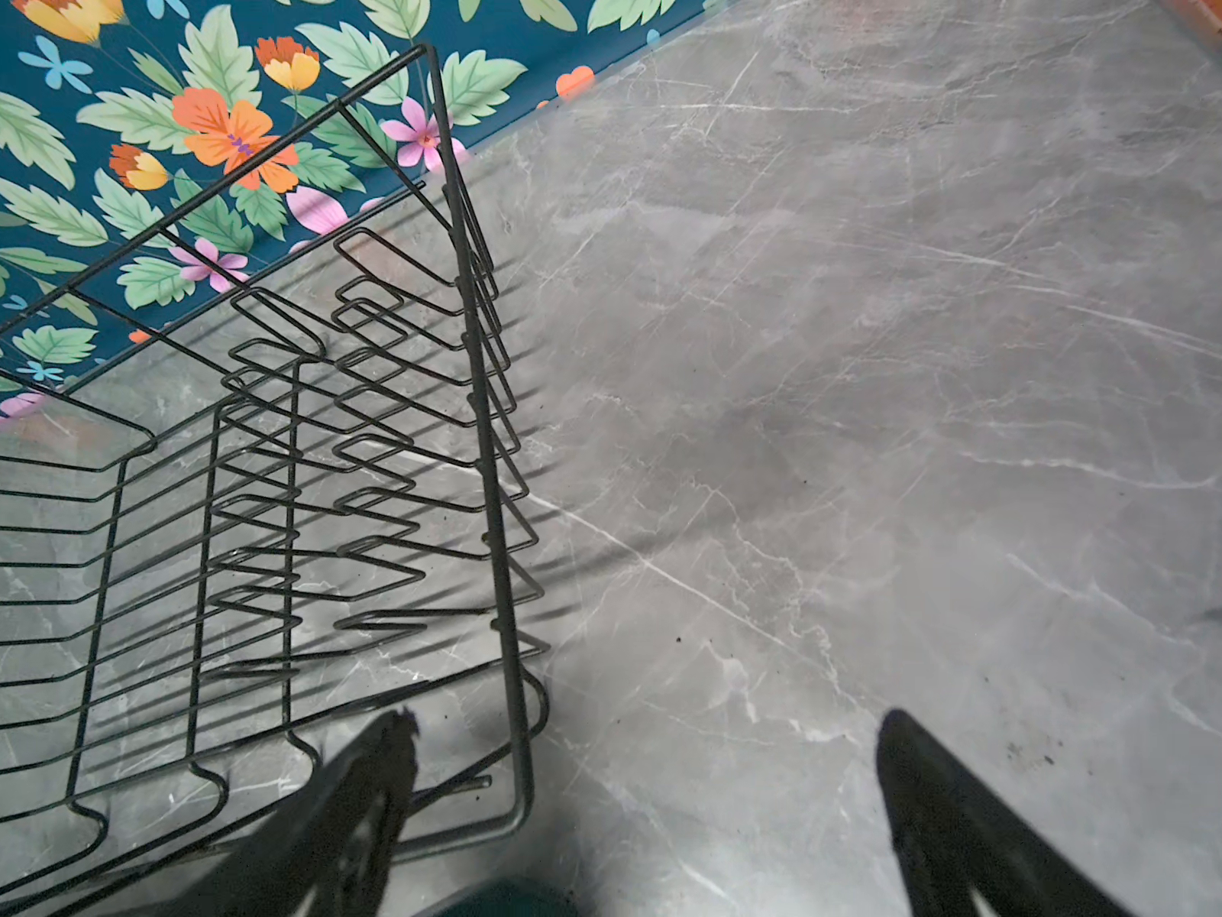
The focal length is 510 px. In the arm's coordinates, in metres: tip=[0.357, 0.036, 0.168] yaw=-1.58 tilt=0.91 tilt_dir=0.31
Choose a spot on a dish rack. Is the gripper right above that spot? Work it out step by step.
Dish rack: pixel (214, 565)
Spot straight below the gripper: (764, 691)
Offset right in the image ≈ -0.366 m
Offset up in the image ≈ 0.072 m
Image right, in the arm's axes = (cos(yaw), sin(yaw)) = (cos(-1.58), sin(-1.58)) = (-0.009, -1.000)
Image up, in the arm's axes = (-sin(yaw), cos(yaw)) = (1.000, -0.009)
Move = offset right × image right + offset up × image up = -0.366 × (-0.009, -1.000) + 0.072 × (1.000, -0.009) = (0.075, 0.365) m
Goal = tip + move = (0.357, 0.036) + (0.075, 0.365) = (0.432, 0.401) m
Length of the move = √(0.075² + 0.365²) = 0.373 m
Lined up (within 0.02 m)? 0.373 ≥ 0.02, so no
